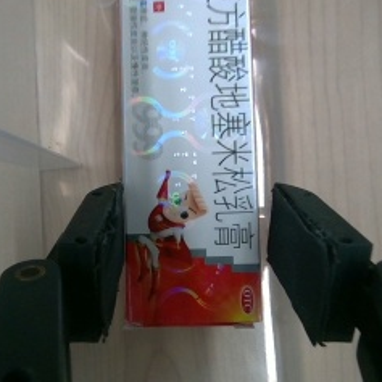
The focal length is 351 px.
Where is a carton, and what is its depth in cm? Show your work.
Pixel: (194, 157)
Endpoints: (125, 161), (255, 159)
Size in the image = sqrt((255 - 125)**2 + (161 - 159)**2) = 130 px
True size ~ 3.4 cm
Depth = focal length * true size / size in the image = 351 * 3.4 / 130 = 9.2 cm
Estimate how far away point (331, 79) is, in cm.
12.9
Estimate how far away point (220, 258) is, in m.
0.093
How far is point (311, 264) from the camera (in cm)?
7.7
